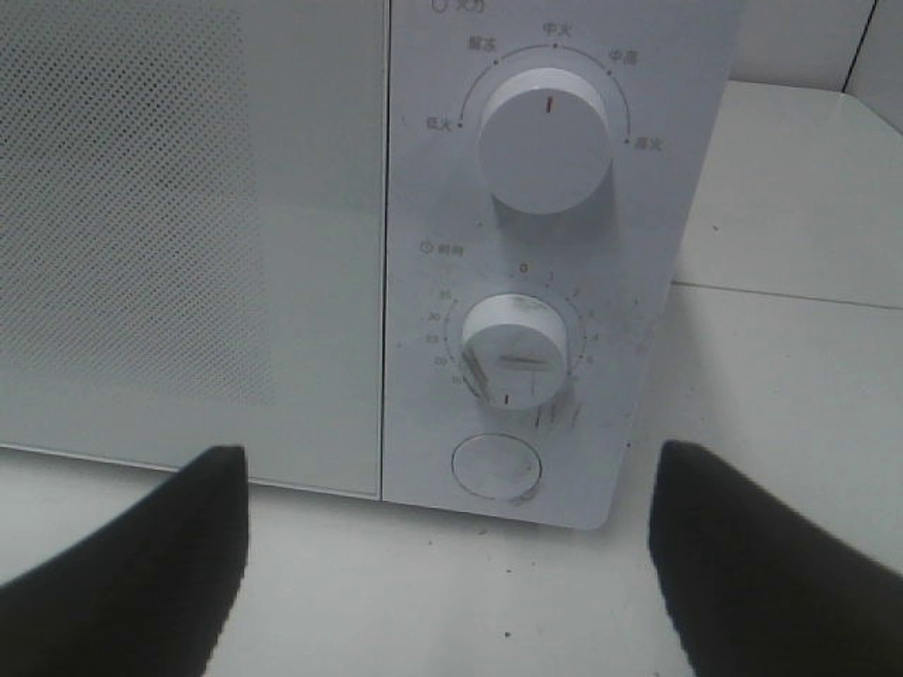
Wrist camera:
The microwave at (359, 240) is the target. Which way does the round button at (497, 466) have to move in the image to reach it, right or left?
left
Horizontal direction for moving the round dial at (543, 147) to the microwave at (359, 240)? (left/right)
left
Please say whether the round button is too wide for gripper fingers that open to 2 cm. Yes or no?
yes
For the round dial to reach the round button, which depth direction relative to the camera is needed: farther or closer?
farther
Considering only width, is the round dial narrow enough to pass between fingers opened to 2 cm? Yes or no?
no
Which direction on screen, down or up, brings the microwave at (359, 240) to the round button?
down
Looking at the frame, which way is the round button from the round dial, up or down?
down
